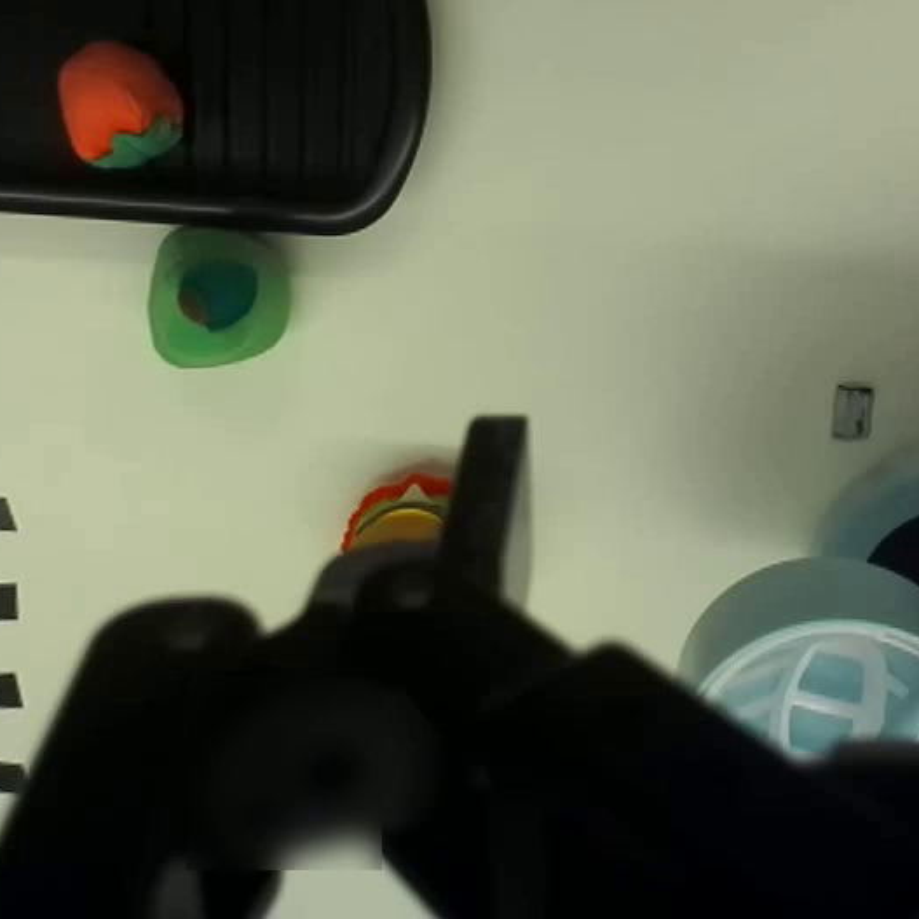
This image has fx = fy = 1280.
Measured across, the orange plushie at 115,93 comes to 1.8 in.
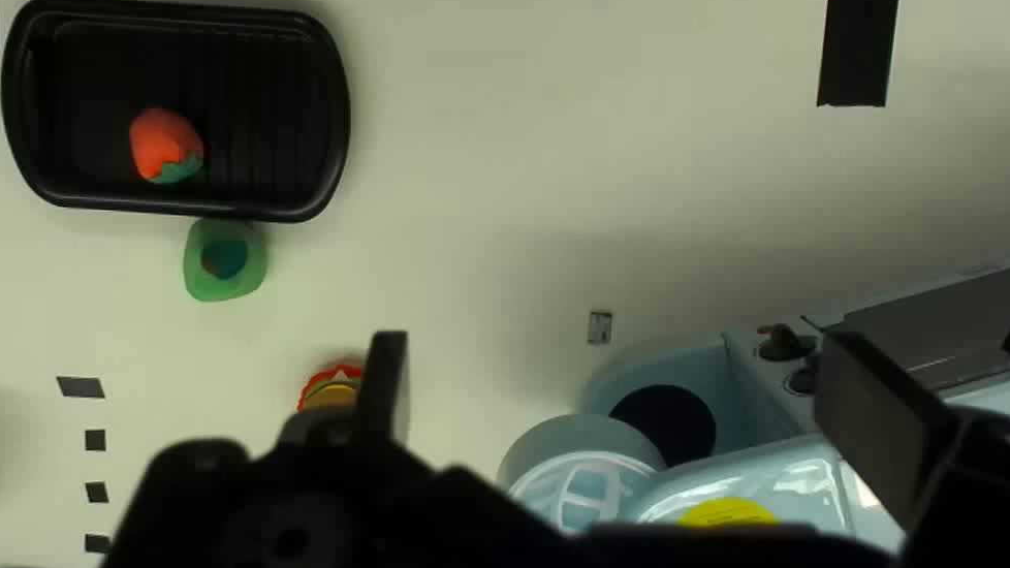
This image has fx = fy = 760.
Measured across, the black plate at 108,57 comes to 6.0 in.
